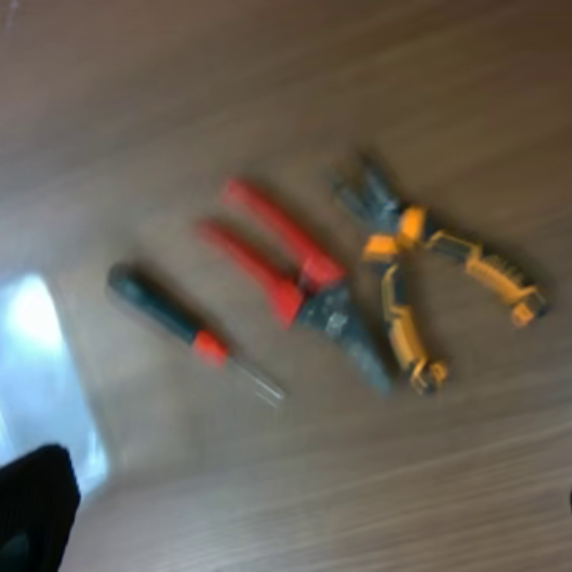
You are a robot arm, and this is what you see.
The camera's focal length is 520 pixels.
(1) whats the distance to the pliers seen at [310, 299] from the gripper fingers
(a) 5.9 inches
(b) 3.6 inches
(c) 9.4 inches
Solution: (c) 9.4 inches
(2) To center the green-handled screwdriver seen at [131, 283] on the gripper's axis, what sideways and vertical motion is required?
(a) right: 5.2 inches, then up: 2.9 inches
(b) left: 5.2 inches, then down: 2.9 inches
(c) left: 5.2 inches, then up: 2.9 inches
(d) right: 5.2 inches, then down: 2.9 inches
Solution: (b) left: 5.2 inches, then down: 2.9 inches
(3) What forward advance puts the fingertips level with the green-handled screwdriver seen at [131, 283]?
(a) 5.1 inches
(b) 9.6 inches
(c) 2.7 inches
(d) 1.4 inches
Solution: (b) 9.6 inches
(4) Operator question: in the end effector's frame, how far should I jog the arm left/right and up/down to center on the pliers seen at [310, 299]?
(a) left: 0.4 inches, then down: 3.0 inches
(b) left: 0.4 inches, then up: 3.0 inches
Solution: (a) left: 0.4 inches, then down: 3.0 inches
